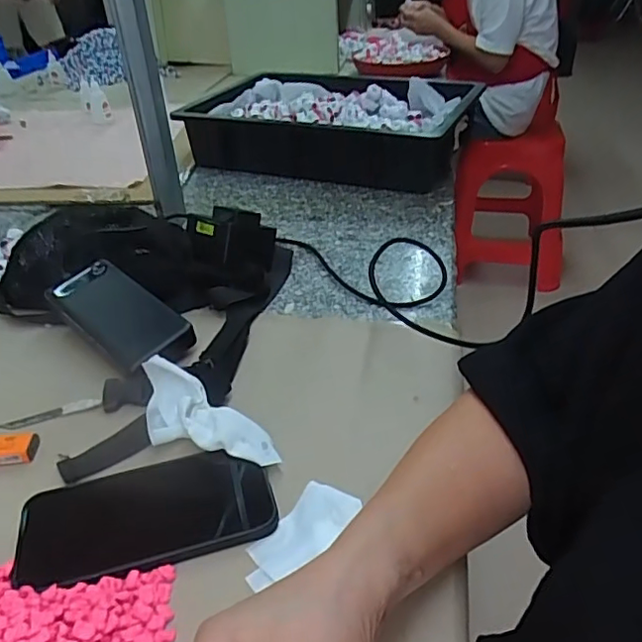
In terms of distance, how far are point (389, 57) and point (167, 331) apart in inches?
48.66

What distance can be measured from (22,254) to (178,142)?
52.2 cm

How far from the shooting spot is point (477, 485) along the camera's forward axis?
33.3cm

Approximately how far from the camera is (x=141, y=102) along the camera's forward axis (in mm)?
686

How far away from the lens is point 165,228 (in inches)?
24.21

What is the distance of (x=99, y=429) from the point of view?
462mm

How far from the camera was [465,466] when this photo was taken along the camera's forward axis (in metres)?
0.34

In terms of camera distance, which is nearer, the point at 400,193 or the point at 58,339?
the point at 58,339

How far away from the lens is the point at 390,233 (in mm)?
749

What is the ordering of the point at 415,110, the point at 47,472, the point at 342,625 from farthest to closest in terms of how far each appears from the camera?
1. the point at 415,110
2. the point at 47,472
3. the point at 342,625

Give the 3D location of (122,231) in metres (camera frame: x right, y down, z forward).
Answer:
(-0.218, -0.098, 0.627)

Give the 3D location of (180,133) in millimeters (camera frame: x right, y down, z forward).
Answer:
(-259, -347, 1054)

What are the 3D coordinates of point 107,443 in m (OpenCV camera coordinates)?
(-0.166, 0.095, 0.444)

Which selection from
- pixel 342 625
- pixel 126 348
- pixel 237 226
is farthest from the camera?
pixel 237 226

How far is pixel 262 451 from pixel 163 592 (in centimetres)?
11.3

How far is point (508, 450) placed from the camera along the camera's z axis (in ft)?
1.14

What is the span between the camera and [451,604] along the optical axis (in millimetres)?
322

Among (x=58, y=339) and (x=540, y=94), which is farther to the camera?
(x=540, y=94)

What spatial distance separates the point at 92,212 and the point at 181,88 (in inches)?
44.46

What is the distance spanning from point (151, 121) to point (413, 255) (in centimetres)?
36.4

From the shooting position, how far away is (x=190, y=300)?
60.1cm

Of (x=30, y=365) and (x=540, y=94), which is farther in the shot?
(x=540, y=94)

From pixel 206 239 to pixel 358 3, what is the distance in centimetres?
187.1
